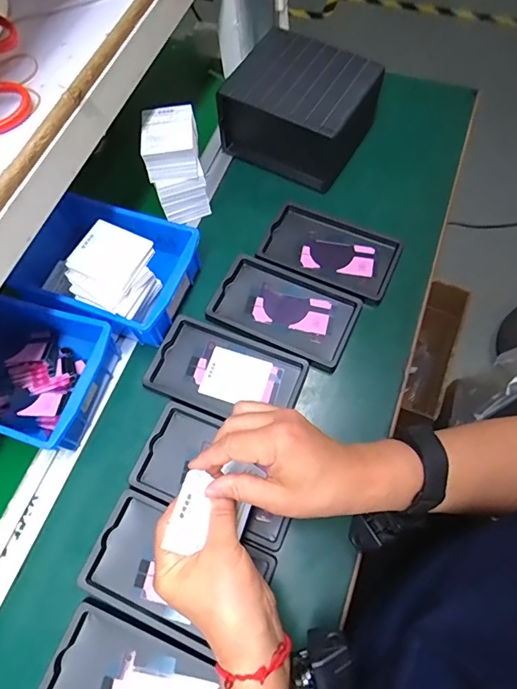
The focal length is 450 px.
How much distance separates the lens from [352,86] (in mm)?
528

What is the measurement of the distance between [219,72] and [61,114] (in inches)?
16.13

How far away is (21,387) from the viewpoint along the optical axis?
478 mm

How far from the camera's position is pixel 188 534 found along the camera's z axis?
13.47 inches

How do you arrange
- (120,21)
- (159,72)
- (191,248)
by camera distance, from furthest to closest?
(159,72), (191,248), (120,21)

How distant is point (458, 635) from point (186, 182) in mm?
488

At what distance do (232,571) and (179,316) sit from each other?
283 mm

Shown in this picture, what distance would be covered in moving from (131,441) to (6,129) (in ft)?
0.99

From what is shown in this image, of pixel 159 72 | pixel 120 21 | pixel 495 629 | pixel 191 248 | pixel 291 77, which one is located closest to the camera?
pixel 495 629

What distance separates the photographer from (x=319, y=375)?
492mm

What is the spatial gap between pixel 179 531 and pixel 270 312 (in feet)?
0.88

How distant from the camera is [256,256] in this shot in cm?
54.5

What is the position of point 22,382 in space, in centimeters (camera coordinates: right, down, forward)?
(-25.0, 4.0, 48.0)

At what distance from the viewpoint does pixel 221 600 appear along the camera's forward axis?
310 millimetres

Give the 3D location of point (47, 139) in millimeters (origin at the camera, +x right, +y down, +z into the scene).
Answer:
(-163, -159, 348)

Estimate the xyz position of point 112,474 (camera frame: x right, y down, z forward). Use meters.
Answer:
(-0.149, 0.132, 0.463)

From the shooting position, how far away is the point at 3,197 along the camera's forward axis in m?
0.33

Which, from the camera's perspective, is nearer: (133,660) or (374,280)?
(133,660)

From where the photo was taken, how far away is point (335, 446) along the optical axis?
1.136 feet

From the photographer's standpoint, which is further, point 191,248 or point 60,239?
point 60,239

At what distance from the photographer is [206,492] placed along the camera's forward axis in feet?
1.15

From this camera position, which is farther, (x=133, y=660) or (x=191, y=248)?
(x=191, y=248)

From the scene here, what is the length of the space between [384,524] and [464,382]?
60.1 cm
